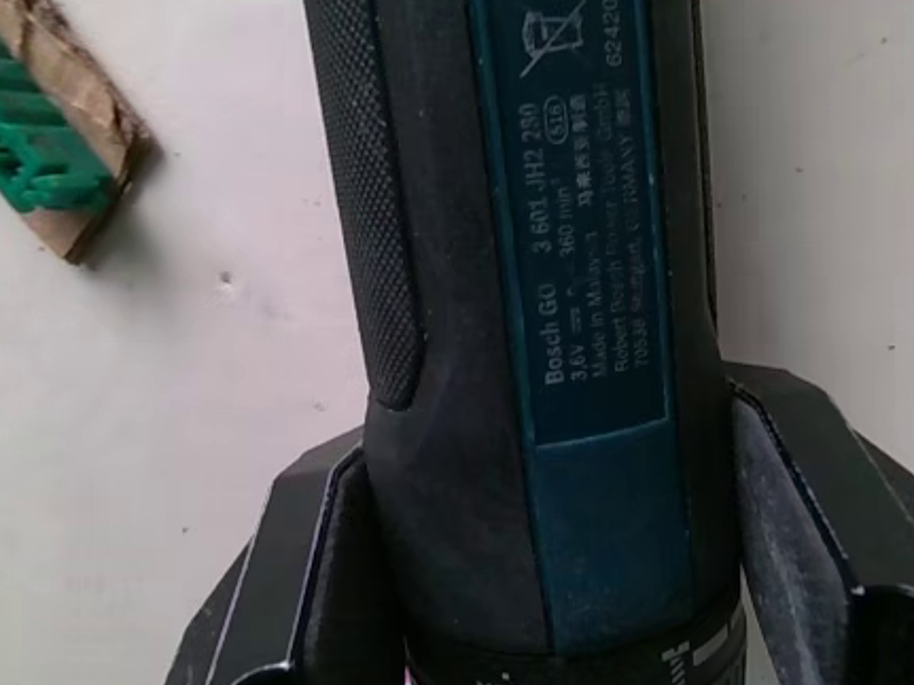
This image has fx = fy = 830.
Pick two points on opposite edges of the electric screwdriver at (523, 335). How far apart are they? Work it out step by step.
Physical size ≈ 3.2 cm
Endpoints: (364, 348), (713, 321)
Size in pixels = √((713 - 364)² + (348 - 321)²) = 350 px
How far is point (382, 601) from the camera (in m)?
0.083
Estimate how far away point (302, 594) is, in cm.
6.7
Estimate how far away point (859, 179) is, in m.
0.097
